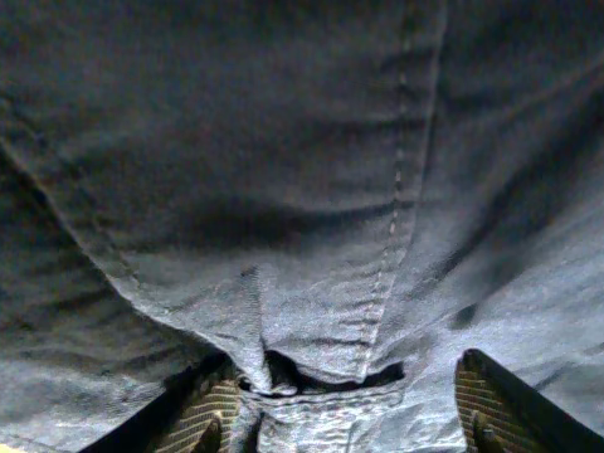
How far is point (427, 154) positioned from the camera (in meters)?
0.07

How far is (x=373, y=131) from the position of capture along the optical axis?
6.8 centimetres

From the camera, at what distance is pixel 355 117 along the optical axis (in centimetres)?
6.6

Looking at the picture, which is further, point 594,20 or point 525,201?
point 525,201

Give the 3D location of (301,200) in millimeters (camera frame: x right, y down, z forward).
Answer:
(0, -5, 77)

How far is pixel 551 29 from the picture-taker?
5.7 cm

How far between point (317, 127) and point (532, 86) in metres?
0.04

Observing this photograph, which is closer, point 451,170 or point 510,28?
point 510,28

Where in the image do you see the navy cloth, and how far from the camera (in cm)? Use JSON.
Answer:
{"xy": [317, 189], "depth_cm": 7.5}

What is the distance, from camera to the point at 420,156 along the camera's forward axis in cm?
7.4

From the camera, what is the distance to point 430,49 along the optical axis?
58mm

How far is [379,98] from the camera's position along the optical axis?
64 millimetres

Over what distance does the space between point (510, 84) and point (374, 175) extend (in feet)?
0.09

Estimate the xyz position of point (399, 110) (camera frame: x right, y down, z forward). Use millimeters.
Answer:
(16, -19, 66)

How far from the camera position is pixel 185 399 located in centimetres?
7.2

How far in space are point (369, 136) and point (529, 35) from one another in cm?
2.8
